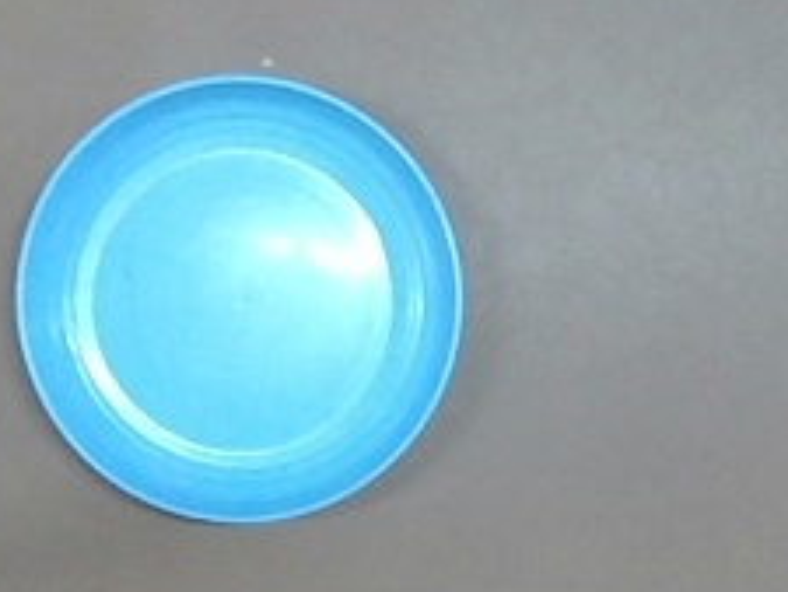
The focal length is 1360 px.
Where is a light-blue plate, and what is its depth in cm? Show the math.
Location: (239, 278)
Edges: (239, 78), (239, 520)
Apparent size = 520 - 78 = 442 px
True size ≈ 19.5 cm
Depth = focal length · true size / apparent size = 1360 · 19.5 / 442 = 60.0 cm
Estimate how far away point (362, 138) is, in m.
0.598
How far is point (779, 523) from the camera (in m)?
0.636
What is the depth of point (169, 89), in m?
0.587
